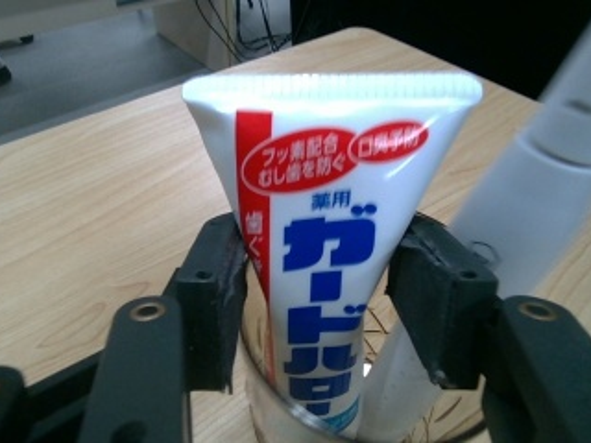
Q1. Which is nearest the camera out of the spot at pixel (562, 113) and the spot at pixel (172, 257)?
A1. The spot at pixel (562, 113)

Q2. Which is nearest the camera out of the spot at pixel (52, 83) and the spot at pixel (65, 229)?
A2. The spot at pixel (65, 229)

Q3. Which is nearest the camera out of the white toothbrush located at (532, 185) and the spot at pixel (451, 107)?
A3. The spot at pixel (451, 107)

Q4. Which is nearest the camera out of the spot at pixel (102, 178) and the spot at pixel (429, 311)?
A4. The spot at pixel (429, 311)

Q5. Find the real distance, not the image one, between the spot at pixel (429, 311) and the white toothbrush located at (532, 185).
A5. Around 3.9 centimetres

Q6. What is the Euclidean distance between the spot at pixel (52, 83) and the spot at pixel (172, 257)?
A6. Around 153.9 centimetres

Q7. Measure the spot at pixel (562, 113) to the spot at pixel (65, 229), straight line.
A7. Around 26.1 centimetres

